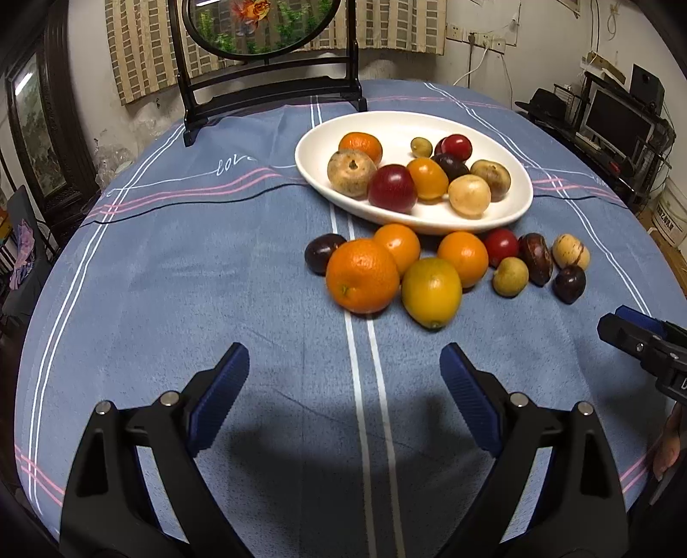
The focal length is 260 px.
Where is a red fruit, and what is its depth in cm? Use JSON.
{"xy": [392, 190], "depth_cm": 19.1}
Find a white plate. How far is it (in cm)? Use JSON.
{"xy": [394, 128], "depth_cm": 32.1}
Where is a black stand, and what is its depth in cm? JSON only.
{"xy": [196, 117], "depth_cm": 41.0}
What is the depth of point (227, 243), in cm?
20.9
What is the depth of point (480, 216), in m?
0.214
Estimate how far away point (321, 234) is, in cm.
21.2
